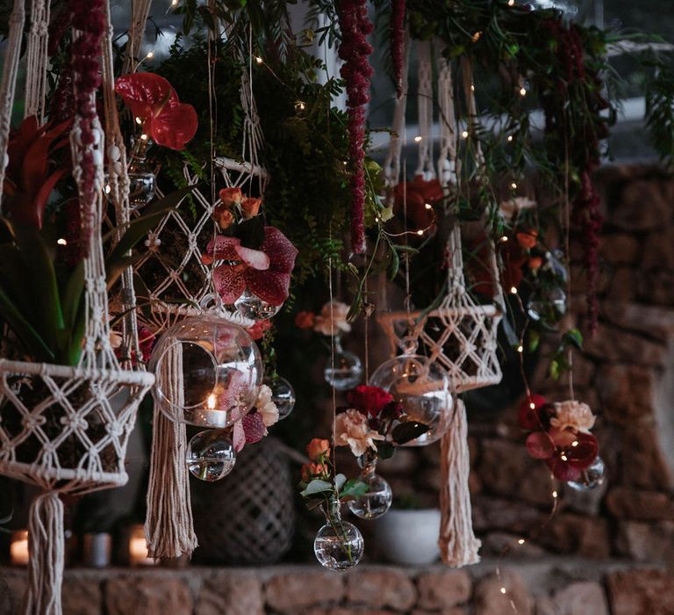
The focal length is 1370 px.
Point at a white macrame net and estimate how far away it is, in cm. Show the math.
Pixel: (456, 310)
Opposite edges: (427, 41), (459, 392)
Size in the image = √((459 - 427)² + (392 - 41)²) = 352 px
Actual size ≈ 54.7 cm
Depth = focal length × actual size / size in the image = 1370 × 54.7 / 352 = 212.9 cm
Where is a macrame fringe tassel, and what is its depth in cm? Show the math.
Pixel: (169, 472)
Opposite edges: (169, 347), (169, 556)
Size in the image = 556 - 347 = 209 px
Actual size ≈ 26.5 cm
Depth = focal length × actual size / size in the image = 1370 × 26.5 / 209 = 173.7 cm
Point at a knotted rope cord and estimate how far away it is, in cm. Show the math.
Pixel: (120, 198)
Opposite edges: (107, 3), (131, 366)
Size in the image = √((131 - 107)² + (366 - 3)²) = 364 px
Actual size ≈ 41.6 cm
Depth = focal length × actual size / size in the image = 1370 × 41.6 / 364 = 156.6 cm
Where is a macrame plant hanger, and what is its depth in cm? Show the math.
Pixel: (203, 301)
Opposite edges: (154, 554), (245, 69)
Size in the image = √((245 - 154)² + (554 - 69)²) = 493 px
Actual size ≈ 62.5 cm
Depth = focal length × actual size / size in the image = 1370 × 62.5 / 493 = 173.7 cm
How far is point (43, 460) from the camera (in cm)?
138.3
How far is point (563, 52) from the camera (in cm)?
239.2
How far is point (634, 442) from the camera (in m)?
3.335
